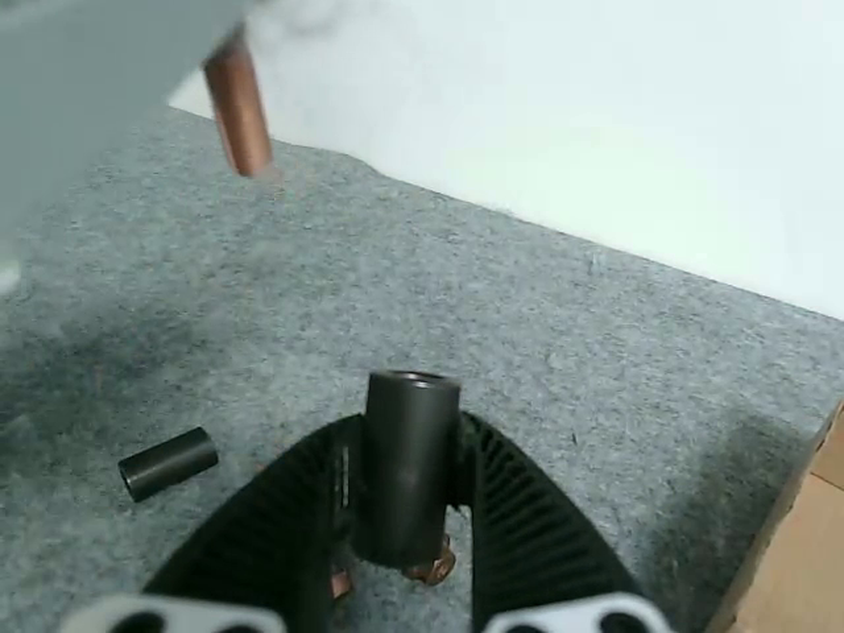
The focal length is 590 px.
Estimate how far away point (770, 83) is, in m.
0.360
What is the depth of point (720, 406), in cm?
31.5
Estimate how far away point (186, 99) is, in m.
0.574
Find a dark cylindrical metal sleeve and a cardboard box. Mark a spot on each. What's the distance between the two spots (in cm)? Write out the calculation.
Dark cylindrical metal sleeve: pixel (172, 462), depth ~ 23.4 cm
Cardboard box: pixel (786, 590), depth ~ 23.0 cm
Gap across the image ~ 24.4 cm
Depth gap = 23.4 - 23.0 = 0.4 cm
Straight-line distance = sqrt(gap across the image**2 + depth gap**2) = sqrt(24.4**2 + 0.4**2) = 24.4 cm
